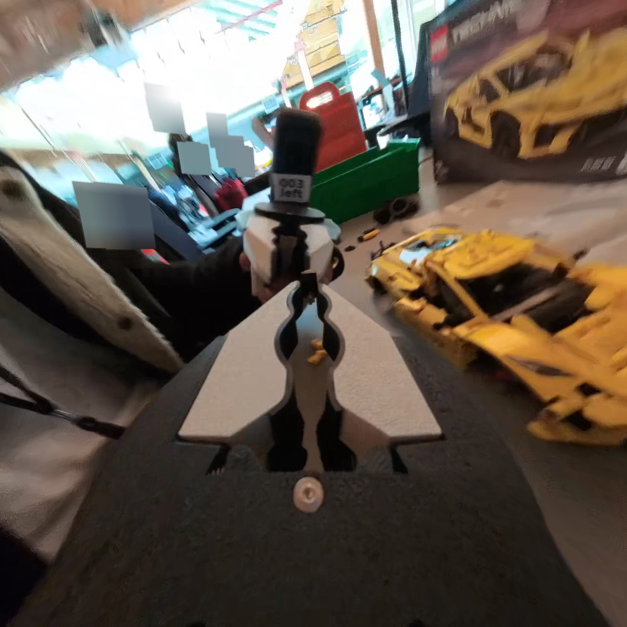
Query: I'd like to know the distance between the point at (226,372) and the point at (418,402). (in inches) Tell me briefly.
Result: The straight-line distance between the point at (226,372) and the point at (418,402) is 2.2 inches.
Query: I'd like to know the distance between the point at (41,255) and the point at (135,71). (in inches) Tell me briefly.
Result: The straight-line distance between the point at (41,255) and the point at (135,71) is 230.0 inches.
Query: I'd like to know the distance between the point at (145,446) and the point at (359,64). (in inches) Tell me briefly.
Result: The straight-line distance between the point at (145,446) and the point at (359,64) is 255.0 inches.
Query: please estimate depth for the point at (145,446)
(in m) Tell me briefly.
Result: Relative to the camera, the point at (145,446) sits at a depth of 0.062 metres.
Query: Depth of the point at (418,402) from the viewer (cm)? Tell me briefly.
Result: The camera is separated from the point at (418,402) by 7.2 centimetres.
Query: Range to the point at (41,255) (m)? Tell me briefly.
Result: In this image, the depth of the point at (41,255) is roughly 0.237 metres.
